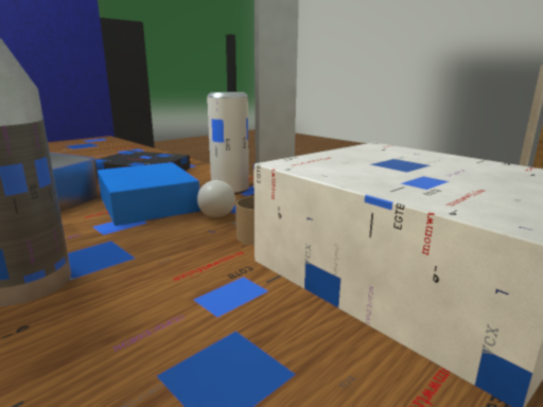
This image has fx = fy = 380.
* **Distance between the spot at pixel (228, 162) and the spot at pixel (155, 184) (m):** 0.111
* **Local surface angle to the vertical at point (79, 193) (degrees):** 0
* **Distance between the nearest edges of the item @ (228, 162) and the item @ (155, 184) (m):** 0.041
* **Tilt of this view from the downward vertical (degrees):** 71
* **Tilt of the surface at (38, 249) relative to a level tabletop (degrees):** 90
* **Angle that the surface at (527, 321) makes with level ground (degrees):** 90
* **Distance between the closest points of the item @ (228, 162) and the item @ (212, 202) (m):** 0.059
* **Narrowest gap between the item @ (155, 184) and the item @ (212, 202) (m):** 0.006
